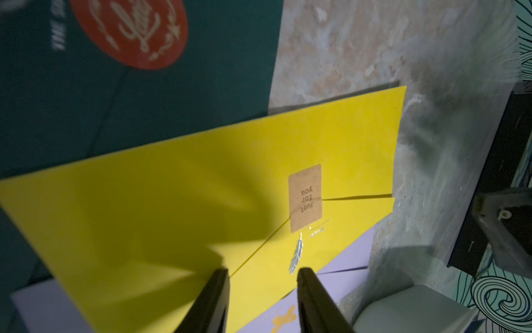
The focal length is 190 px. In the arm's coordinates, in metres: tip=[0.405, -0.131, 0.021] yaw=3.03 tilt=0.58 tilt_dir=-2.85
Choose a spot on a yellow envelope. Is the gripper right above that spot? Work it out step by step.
Yellow envelope: pixel (132, 221)
Spot straight below the gripper: (245, 251)
Gap right in the picture ≈ -0.051 m
Gap up in the picture ≈ 0.034 m
Picture right, in the arm's axes = (cos(yaw), sin(yaw)) = (cos(3.03), sin(3.03)) = (-0.994, 0.111)
Picture up, in the arm's axes = (-sin(yaw), cos(yaw)) = (-0.111, -0.994)
Move = gap right × picture right + gap up × picture up = -0.051 × (-0.994, 0.111) + 0.034 × (-0.111, -0.994) = (0.047, -0.039) m
New position = tip + move = (0.405, -0.131) + (0.047, -0.039) = (0.452, -0.170) m
Length of the move = √(0.047² + (-0.039)²) = 0.061 m
Lined up (within 0.02 m)? 0.061 ≥ 0.02, so no
